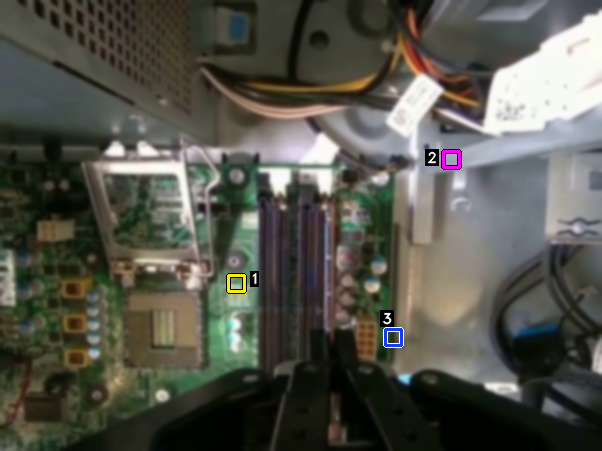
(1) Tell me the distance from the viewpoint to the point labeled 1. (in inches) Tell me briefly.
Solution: 7.6 inches, roughly.
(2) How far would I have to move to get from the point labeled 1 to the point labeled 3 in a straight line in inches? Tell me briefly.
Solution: Close to 3.6 inches.
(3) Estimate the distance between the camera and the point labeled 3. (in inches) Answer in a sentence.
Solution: I'd estimate 8.0 inches.
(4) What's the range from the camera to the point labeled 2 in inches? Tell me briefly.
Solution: Looks like 5.6 inches.
